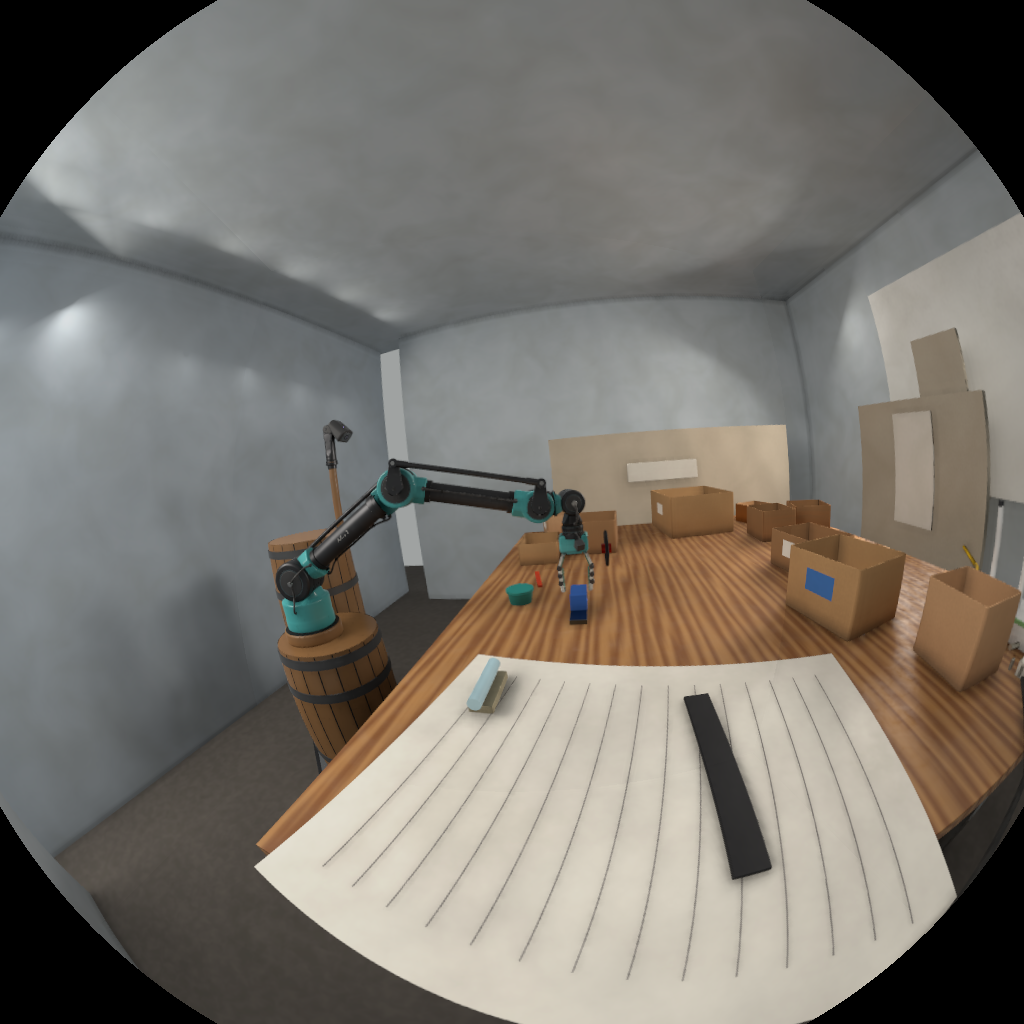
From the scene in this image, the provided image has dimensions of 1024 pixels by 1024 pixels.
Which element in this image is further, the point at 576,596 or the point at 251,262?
the point at 251,262

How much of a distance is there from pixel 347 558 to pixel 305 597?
435mm

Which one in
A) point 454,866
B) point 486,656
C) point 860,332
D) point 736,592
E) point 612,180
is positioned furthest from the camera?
point 860,332

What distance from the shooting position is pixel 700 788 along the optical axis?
1.114ft

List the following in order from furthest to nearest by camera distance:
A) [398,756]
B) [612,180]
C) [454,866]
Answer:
1. [612,180]
2. [398,756]
3. [454,866]

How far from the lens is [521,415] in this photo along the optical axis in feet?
9.646

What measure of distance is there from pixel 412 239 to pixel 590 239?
1071mm

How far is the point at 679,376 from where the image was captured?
8.569 ft

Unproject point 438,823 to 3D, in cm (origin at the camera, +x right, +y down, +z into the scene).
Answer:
(-10.0, 42.5, 34.8)

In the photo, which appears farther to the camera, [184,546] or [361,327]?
[361,327]

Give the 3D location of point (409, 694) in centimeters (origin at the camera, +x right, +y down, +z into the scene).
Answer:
(-22.4, 39.8, 68.6)

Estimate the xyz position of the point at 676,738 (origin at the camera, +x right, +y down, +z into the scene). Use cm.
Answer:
(26.9, 37.0, 45.6)

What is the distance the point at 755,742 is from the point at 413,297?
2.973 metres

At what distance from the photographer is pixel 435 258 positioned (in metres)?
1.804

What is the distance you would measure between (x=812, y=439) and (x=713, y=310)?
4.801 ft

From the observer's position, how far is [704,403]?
2.601 m

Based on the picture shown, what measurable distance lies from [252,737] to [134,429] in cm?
168.1

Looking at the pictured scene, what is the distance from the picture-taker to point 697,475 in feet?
7.530

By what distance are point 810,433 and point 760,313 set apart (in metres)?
1.183

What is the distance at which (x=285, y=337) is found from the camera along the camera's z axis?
2021 mm

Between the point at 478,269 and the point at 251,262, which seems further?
the point at 478,269

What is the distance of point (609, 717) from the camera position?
1.800 ft

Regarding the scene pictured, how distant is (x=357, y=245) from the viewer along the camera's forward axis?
147.9 cm
